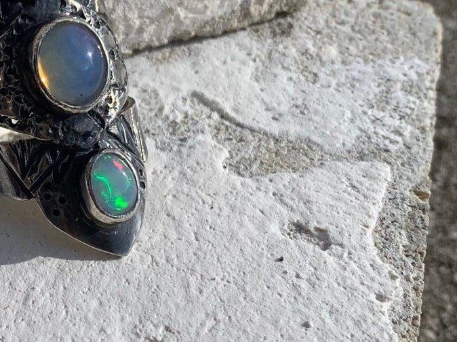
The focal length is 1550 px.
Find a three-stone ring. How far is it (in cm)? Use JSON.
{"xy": [47, 81], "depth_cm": 18.5}
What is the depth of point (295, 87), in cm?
21.8
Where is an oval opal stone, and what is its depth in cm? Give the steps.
Pixel: (71, 65)
Endpoints: (61, 22), (82, 109)
Apparent span = √((82 - 61)² + (109 - 22)²) = 89 px
Real span ≈ 1.1 cm
Distance = focal length · real span / apparent span = 1550 · 1.1 / 89 = 19.2 cm
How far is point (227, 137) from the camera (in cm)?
20.9
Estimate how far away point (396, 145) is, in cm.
20.7
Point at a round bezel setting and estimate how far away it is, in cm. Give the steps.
Pixel: (39, 76)
Endpoints: (56, 19), (83, 112)
Apparent span = √((83 - 56)² + (112 - 19)²) = 97 px
Real span ≈ 1.2 cm
Distance = focal length · real span / apparent span = 1550 · 1.2 / 97 = 19.2 cm
